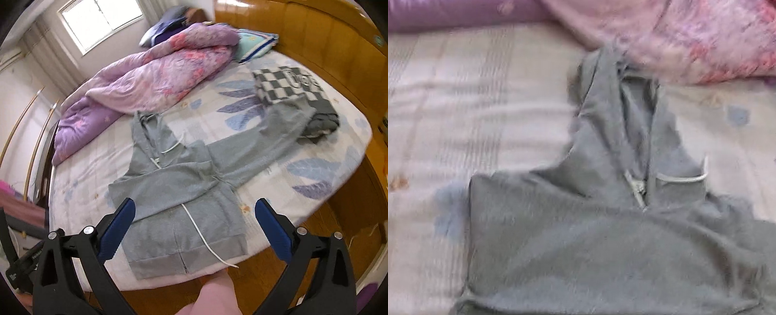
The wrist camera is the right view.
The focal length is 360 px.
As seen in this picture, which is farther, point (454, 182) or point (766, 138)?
point (766, 138)

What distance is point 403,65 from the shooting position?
693 millimetres

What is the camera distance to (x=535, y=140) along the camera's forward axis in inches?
23.87

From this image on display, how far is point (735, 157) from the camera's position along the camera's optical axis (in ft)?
2.200

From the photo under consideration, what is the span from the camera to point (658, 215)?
539 mm

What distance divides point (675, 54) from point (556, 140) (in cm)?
34.3

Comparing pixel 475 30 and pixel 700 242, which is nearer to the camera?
pixel 700 242

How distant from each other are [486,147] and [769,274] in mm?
507

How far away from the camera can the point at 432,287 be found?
42.6 cm

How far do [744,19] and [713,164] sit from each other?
1.314 feet

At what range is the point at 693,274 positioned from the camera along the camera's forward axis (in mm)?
493

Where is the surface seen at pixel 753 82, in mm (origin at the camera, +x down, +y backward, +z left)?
(-213, -849, -436)

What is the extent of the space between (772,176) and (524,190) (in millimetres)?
484

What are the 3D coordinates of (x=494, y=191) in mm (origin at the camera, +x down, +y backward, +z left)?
(47, -519, 128)

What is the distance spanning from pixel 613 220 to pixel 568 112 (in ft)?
0.753

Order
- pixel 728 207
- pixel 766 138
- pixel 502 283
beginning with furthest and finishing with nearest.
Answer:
1. pixel 766 138
2. pixel 728 207
3. pixel 502 283

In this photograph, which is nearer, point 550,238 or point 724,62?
point 550,238

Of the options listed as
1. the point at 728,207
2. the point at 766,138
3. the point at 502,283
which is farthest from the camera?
the point at 766,138

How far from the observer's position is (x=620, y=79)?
707 millimetres

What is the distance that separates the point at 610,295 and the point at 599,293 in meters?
0.015

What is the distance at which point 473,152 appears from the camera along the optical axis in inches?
22.55

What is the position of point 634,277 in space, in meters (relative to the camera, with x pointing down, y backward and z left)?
(0.164, -0.476, -0.074)

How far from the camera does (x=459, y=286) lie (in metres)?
0.433
